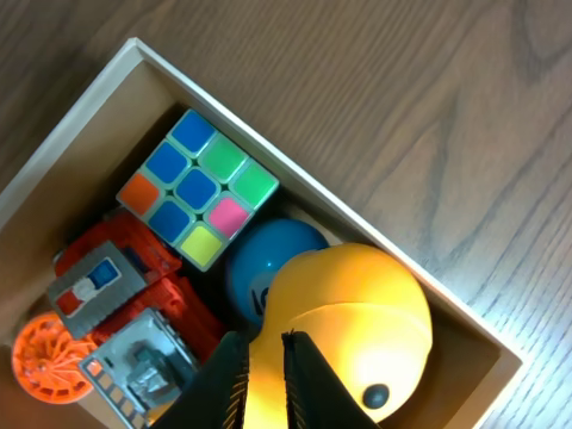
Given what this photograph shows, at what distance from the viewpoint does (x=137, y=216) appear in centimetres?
17.7

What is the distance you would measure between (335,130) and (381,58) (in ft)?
0.18

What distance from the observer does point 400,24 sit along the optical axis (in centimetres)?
24.8

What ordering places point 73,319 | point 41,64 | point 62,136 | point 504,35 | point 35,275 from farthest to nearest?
point 504,35, point 41,64, point 35,275, point 73,319, point 62,136

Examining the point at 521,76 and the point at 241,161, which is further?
the point at 521,76

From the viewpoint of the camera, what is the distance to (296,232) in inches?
7.35

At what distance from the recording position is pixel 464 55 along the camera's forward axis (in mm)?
251

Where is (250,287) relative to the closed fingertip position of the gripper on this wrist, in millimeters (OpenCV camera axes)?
(-10, 0, 86)

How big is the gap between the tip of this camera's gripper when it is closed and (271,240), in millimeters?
91

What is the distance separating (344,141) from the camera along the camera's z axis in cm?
24.5

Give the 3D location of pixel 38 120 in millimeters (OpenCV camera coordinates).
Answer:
(-155, -59, 232)

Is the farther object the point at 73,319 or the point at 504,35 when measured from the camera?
the point at 504,35

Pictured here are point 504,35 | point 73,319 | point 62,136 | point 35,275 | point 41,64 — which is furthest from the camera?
point 504,35

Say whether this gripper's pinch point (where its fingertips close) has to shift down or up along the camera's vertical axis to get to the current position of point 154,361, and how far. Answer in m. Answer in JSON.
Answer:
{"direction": "down", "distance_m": 0.028}

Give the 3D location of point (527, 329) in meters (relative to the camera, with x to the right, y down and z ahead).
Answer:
(0.151, 0.072, 0.250)

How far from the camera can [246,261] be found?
18.4 centimetres

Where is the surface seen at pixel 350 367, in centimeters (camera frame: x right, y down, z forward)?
(2.0, 4.7, 11.9)

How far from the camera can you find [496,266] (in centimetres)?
24.9

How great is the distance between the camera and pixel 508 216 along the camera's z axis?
0.821 feet

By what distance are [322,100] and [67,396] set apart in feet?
0.75

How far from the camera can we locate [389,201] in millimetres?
246

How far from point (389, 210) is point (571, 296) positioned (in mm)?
127

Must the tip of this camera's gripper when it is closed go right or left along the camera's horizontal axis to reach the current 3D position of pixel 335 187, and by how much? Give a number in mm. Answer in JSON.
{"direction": "right", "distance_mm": 37}

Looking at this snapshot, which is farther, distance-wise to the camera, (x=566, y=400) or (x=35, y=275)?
(x=566, y=400)

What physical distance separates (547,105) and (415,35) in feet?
0.31

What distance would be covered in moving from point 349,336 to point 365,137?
154 mm

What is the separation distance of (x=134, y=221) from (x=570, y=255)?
0.26 metres
